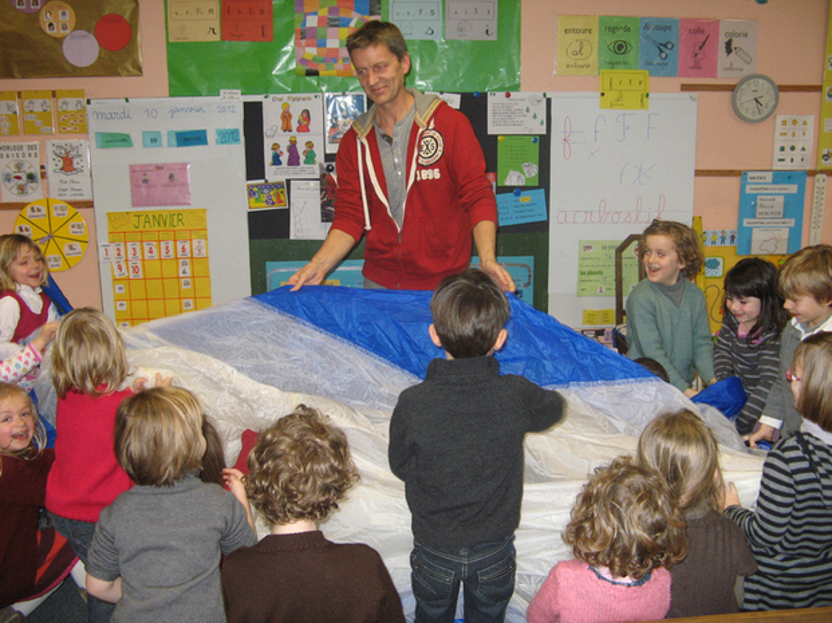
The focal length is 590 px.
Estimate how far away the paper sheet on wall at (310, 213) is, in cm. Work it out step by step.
Edges: (310, 180), (310, 239)
Actual size ≈ 31.7 cm
Size in the image = 239 - 180 = 59 px
Depth = focal length * actual size / size in the image = 590 * 31.7 / 59 = 317.0 cm
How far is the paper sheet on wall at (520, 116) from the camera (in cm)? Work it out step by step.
Edges: (487, 113), (546, 113)
Actual size ≈ 30.8 cm
Size in the image = 546 - 487 = 59 px
Depth = focal length * actual size / size in the image = 590 * 30.8 / 59 = 308.0 cm
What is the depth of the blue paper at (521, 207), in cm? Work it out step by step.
Edges: (497, 209), (546, 203)
Actual size ≈ 26.4 cm
Size in the image = sqrt((546 - 497)^2 + (209 - 203)^2) = 49 px
Depth = focal length * actual size / size in the image = 590 * 26.4 / 49 = 317.9 cm
